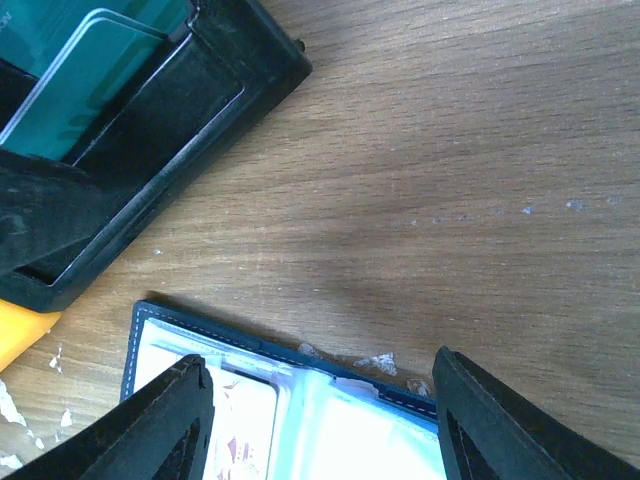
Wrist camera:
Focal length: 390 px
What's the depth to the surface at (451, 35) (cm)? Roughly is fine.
Approximately 11 centimetres.

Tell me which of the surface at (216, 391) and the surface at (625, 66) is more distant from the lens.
The surface at (216, 391).

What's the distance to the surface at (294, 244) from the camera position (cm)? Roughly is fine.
Approximately 13 centimetres.

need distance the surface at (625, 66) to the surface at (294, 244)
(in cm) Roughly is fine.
Approximately 10 centimetres.

